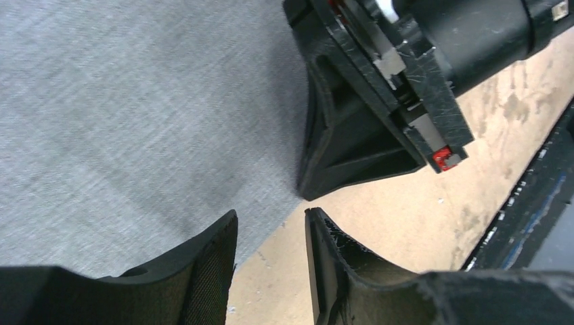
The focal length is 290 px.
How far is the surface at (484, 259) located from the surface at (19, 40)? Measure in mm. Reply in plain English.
The vector from the surface at (484, 259) to the surface at (19, 40) has a length of 433mm.

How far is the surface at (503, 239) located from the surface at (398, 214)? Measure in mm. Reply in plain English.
The vector from the surface at (503, 239) to the surface at (398, 214) has a length of 185mm.

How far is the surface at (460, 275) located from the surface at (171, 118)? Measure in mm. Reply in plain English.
The vector from the surface at (460, 275) to the surface at (171, 118) has a length of 154mm.

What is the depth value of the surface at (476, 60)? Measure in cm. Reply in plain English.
The camera is separated from the surface at (476, 60) by 10.7cm.

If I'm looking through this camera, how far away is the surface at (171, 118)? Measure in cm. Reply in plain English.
The estimated depth of the surface at (171, 118) from the camera is 15.7cm.

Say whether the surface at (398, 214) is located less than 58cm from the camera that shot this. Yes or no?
yes

